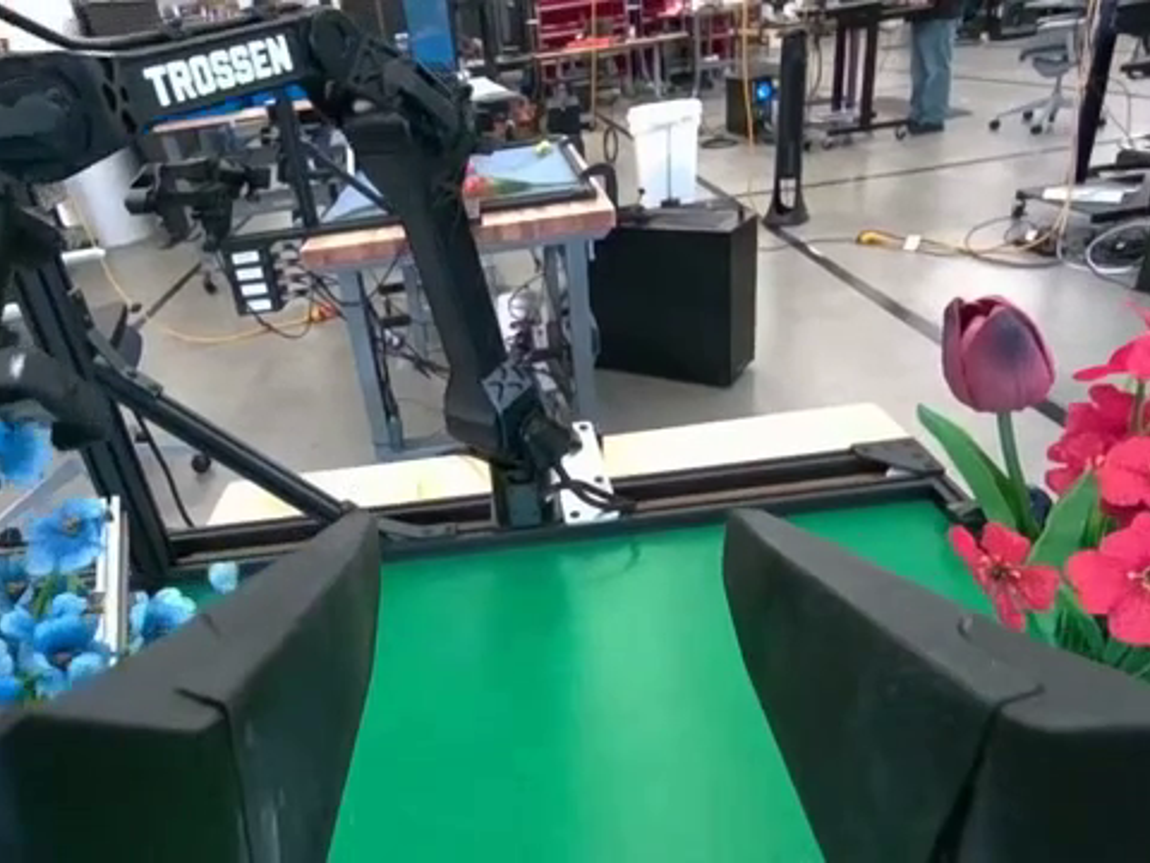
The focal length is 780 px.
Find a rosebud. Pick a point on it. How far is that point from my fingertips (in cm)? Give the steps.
Where the fingertips would meet: pixel (547, 555), depth ≈ 10.9 cm
Rosebud: pixel (997, 363), depth ≈ 27.4 cm
Forward = object depth - fingertip depth = 27.4 - 10.9 = 16.5 cm
Right of the fingertips ≈ 17.7 cm
Down from the fingertips ≈ -4.0 cm
Straight-line distance = sqrt(forward^2 + right^2 + down^2) = sqrt(16.5^2 + 17.7^2 + (-4.0)^2) = 24.5 cm
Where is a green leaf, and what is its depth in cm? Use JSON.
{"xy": [978, 468], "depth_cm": 31.3}
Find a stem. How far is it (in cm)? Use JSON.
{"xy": [1005, 418], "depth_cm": 28.6}
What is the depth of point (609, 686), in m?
0.563
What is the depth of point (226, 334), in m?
3.797
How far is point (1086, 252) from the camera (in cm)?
309.4
